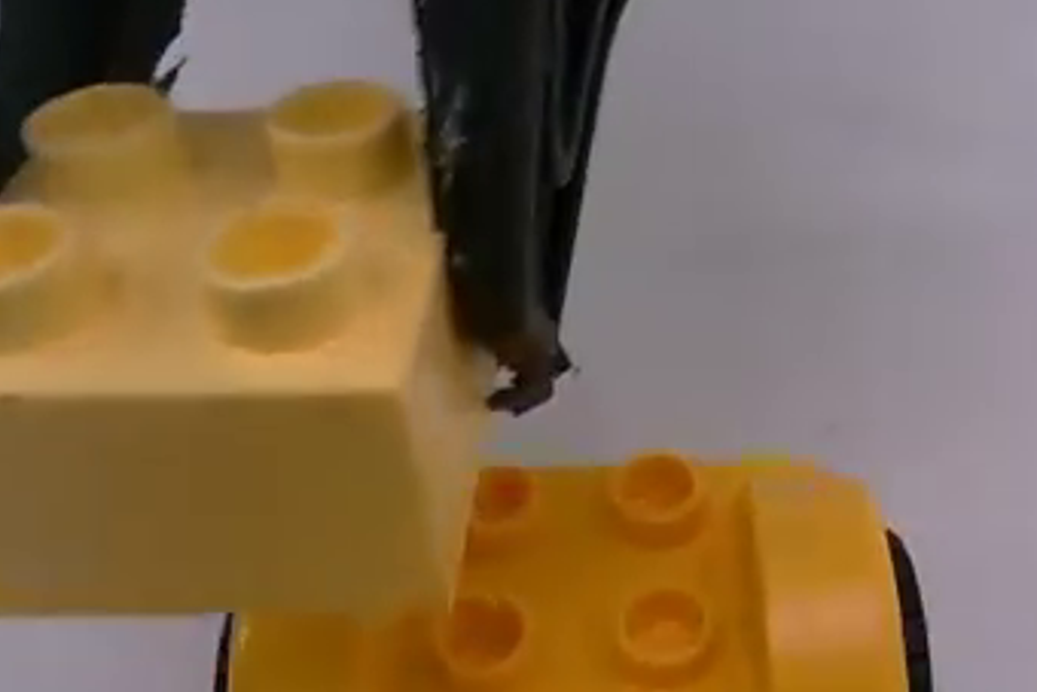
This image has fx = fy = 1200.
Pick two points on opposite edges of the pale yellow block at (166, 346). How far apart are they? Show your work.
Real size ≈ 3.3 cm
Edges: (164, 612), (168, 112)
Apparent size = √((168 − 164)² + (612 − 112)²) = 500 px
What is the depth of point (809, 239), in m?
0.183
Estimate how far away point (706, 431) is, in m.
0.156
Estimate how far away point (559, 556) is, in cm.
11.4
